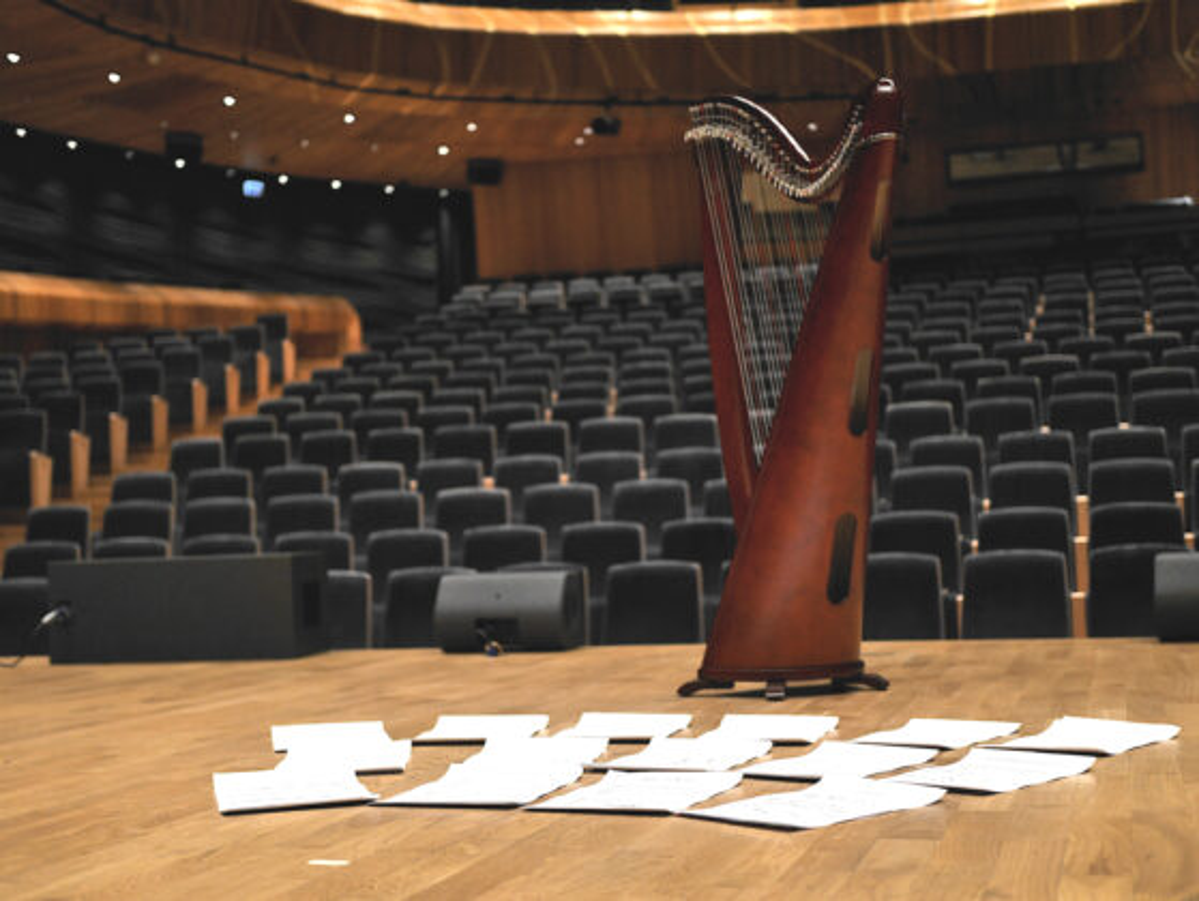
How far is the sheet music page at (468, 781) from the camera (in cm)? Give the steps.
Edge pixels: (378, 804), (582, 767)
Actual span ≈ 30.4 cm
Span in the image = sqrt((582 - 378)^2 + (804 - 767)^2) = 207 px
Focal length ≈ 1730 px
Depth = focal length * actual span / span in the image = 1730 * 30.4 / 207 = 254.1 cm
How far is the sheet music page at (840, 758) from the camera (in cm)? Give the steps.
Edge pixels: (743, 769), (937, 753)
Actual span ≈ 30.6 cm
Span in the image = sqrt((937 - 743)^2 + (769 - 753)^2) = 195 px
Depth = focal length * actual span / span in the image = 1730 * 30.6 / 195 = 271.5 cm
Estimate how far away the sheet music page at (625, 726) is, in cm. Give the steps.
Edge pixels: (570, 726), (689, 726)
Actual span ≈ 22.2 cm
Span in the image = 689 - 570 = 119 px
Depth = focal length * actual span / span in the image = 1730 * 22.2 / 119 = 322.7 cm
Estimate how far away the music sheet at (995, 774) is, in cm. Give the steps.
Edge pixels: (907, 772), (1085, 772)
Actual span ≈ 33.7 cm
Span in the image = 1085 - 907 = 178 px
Depth = focal length * actual span / span in the image = 1730 * 33.7 / 178 = 327.5 cm
